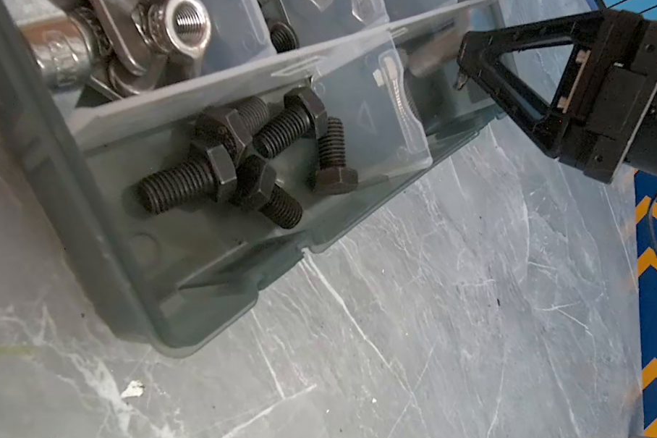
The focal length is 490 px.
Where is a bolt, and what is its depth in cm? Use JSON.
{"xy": [334, 179], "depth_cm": 23.8}
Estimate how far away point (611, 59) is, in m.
0.22
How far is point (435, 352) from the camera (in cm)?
32.2
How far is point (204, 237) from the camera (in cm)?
20.6
